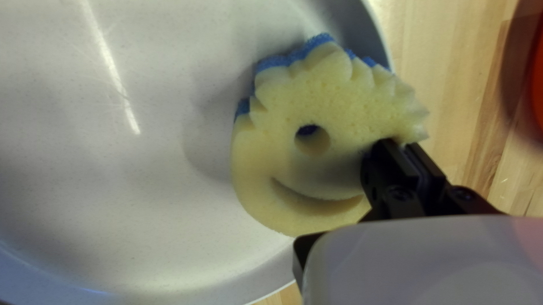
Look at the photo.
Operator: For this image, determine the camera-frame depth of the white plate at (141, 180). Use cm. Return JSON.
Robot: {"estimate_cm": 17.8}
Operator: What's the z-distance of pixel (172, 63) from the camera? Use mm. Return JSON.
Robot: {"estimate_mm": 150}
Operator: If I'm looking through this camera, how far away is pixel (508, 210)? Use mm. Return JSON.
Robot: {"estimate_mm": 305}
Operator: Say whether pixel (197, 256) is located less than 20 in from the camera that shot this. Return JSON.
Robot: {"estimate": true}
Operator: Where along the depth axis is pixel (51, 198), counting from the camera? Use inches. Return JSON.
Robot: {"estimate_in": 6.6}
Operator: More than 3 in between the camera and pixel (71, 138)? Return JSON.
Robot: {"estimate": true}
